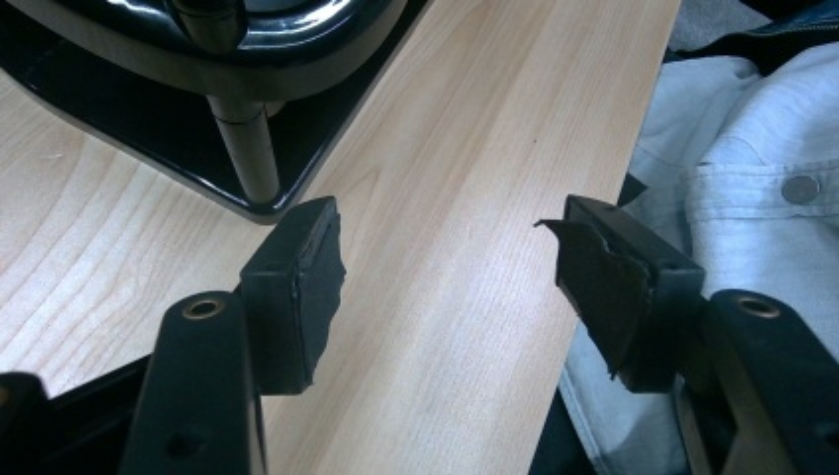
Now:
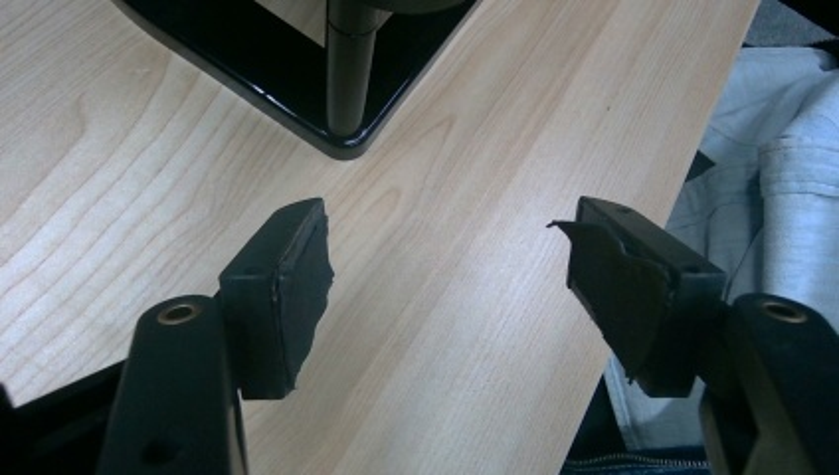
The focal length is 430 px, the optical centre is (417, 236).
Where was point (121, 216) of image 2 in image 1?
[38, 310]
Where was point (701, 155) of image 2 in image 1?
[632, 178]
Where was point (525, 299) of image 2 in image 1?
[464, 345]
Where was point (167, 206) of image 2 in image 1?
[88, 294]
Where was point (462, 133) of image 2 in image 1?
[389, 183]
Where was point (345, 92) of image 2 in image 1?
[251, 167]
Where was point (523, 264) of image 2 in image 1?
[460, 309]
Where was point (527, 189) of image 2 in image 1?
[458, 232]
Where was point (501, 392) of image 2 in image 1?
[446, 444]
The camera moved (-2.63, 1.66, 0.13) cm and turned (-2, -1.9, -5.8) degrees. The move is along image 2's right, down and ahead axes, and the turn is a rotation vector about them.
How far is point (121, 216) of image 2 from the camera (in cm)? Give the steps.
In image 1: (38, 310)
Lens distortion: small
Without the rotation = (38, 310) rotated by (2, 1.9, 5.8) degrees = (59, 256)
Disparity in x = 59 - 121 = -62 px
Pixels from centre = 59 - 417 = -358 px
Depth = (focal length × move right - pixels from centre × move ahead) / disparity = (430 × (-2.63) - (-358) × 0.13) / (-62) = (-1130.9 - (-46.54)) / (-62) = -1084.36 / (-62) = 17.5 cm
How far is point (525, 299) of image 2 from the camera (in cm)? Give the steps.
In image 1: (464, 345)
Lens distortion: small
Without the rotation = (464, 345) rotated by (2, 1.9, 5.8) degrees = (468, 334)
Disparity in x = 468 - 525 = -57 px
Pixels from centre = 468 - 417 = 51 px
Depth = (focal length × move right - pixels from centre × move ahead) / disparity = (430 × (-2.63) - 51 × 0.13) / (-57) = (-1130.9 - 6.63) / (-57) = -1137.53 / (-57) = 20.0 cm
